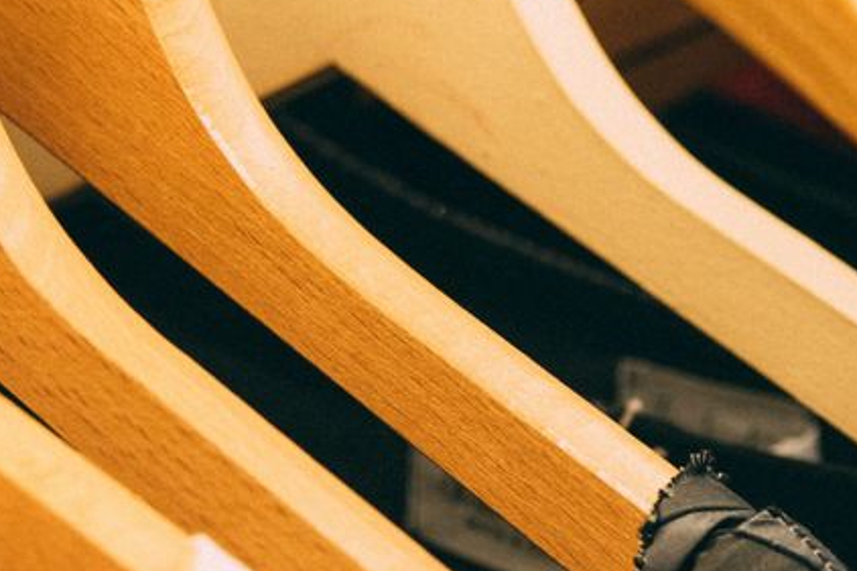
- Which is the more distant of the clothing tag located at (719, 409) and the light wood hanger located at (114, 370)? Reply in plain English.
- It would be the clothing tag.
